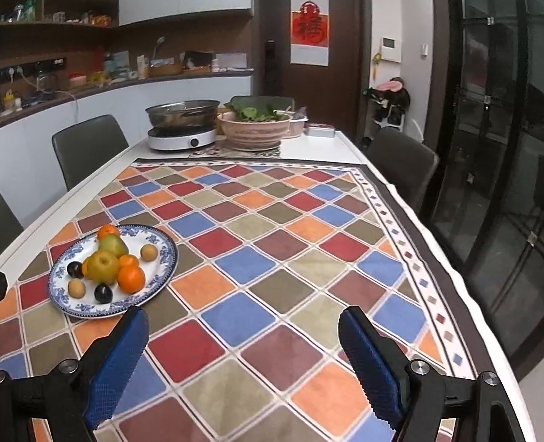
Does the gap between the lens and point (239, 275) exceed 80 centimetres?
Nope.
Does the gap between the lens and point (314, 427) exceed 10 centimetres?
Yep.
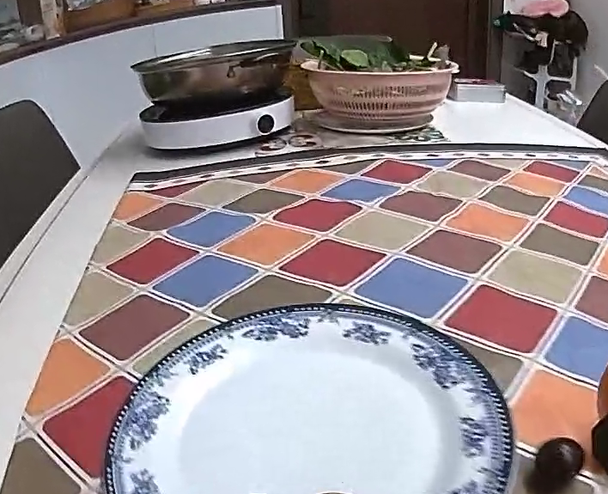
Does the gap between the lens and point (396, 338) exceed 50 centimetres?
Nope.
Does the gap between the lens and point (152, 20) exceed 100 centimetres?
Yep.
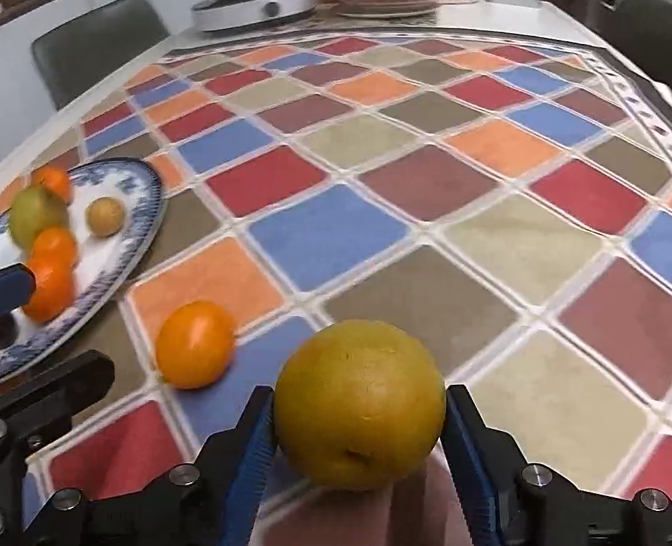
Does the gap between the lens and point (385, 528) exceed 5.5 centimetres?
Yep.
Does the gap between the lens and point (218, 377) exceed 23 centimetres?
Nope.
